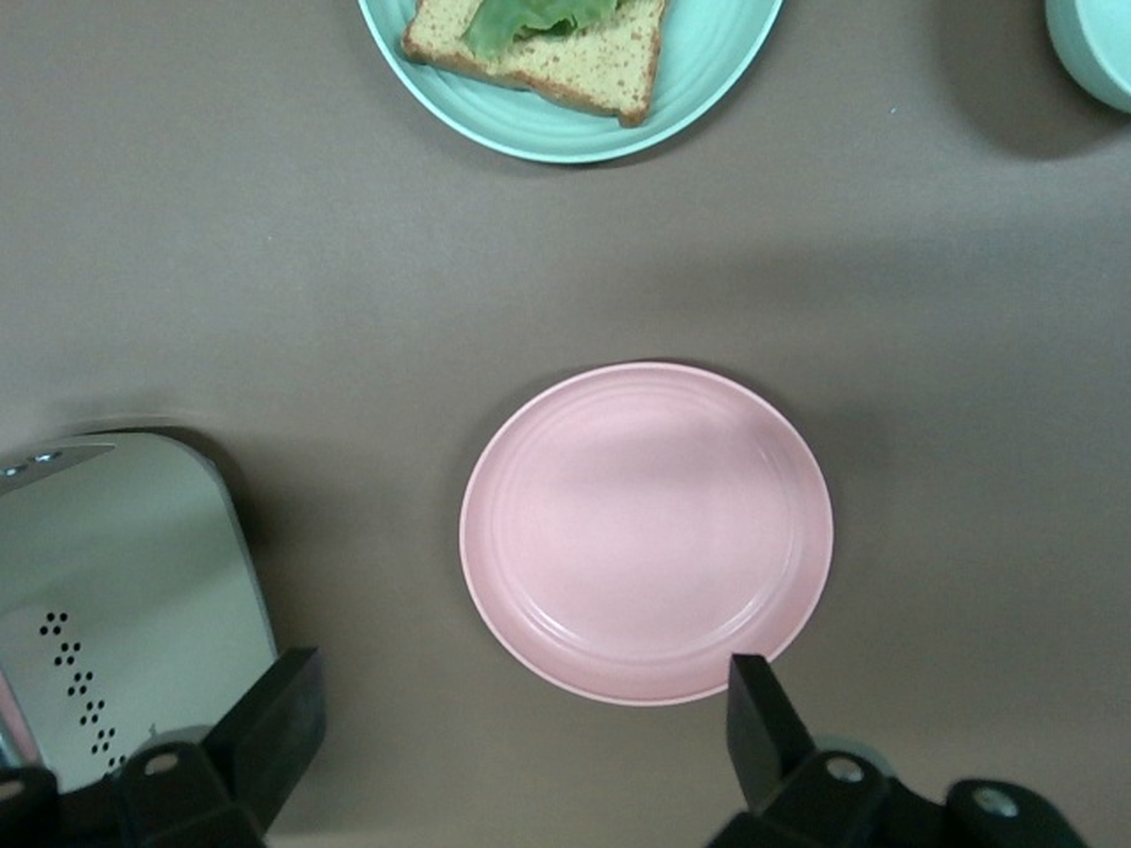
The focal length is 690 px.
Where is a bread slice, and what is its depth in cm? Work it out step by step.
Location: (598, 69)
Edge pixels: (430, 63), (656, 63)
Size in pixels = 656 − 430 = 226 px
Physical size ≈ 10.5 cm
Distance = focal length × physical size / size in pixels = 690 × 10.5 / 226 = 32.1 cm
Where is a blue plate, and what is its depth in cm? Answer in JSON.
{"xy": [713, 36], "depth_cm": 31.7}
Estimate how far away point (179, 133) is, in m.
0.346
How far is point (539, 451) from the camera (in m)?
0.375
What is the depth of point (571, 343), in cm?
36.6
